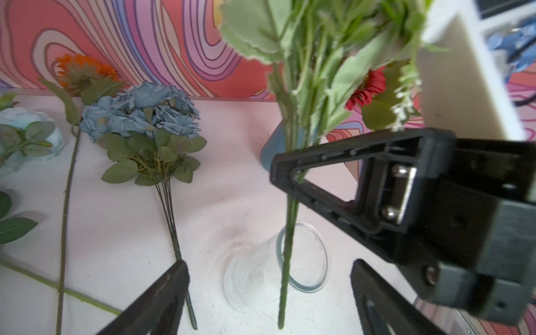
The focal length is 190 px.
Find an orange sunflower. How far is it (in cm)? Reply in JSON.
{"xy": [81, 67], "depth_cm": 37.4}
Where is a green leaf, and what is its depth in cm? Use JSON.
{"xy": [121, 172], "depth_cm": 31.9}
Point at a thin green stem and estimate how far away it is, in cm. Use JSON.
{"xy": [73, 159], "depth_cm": 33.0}
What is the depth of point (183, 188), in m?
0.388
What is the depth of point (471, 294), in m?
0.075
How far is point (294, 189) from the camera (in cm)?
11.6
